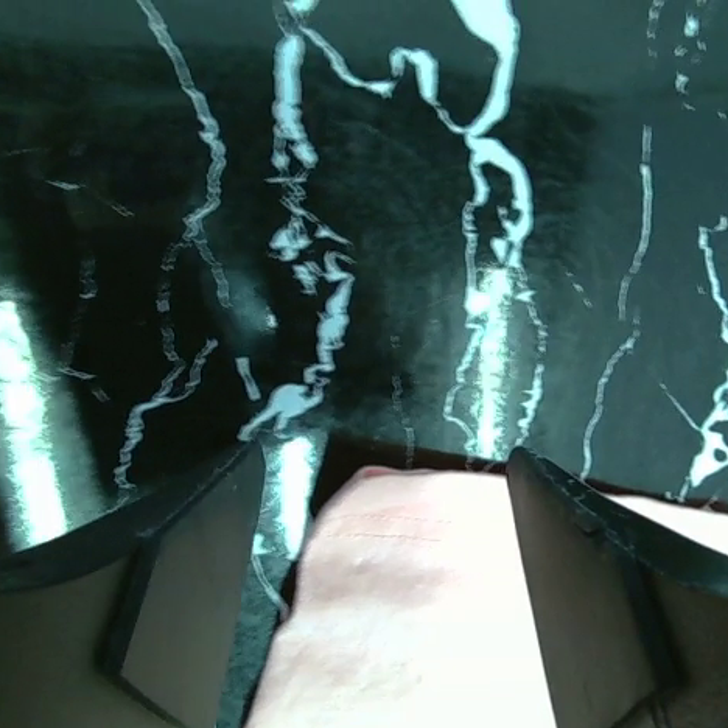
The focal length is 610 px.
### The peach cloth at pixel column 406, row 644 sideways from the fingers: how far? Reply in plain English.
Around 0.7 cm to the right.

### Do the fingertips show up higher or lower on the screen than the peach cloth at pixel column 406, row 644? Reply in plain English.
In the picture, the fingertips appear higher than the peach cloth at pixel column 406, row 644.

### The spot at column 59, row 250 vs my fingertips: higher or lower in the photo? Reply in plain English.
In the photo, the spot at column 59, row 250 appears higher than the fingertips.

